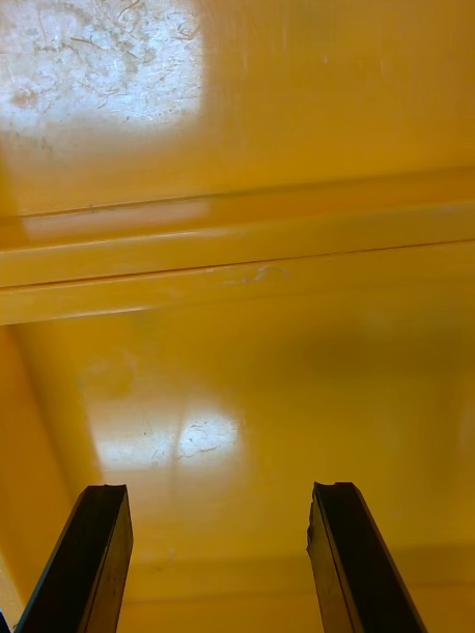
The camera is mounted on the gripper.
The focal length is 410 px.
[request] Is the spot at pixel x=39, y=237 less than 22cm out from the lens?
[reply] yes
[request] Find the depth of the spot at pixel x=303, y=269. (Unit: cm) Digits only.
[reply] 15.9
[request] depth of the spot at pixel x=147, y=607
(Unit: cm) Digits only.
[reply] 32.9
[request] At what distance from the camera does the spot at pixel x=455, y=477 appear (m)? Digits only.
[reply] 0.282
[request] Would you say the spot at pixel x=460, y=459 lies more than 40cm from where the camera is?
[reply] no
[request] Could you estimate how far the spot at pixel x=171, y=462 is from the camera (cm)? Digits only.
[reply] 27.7
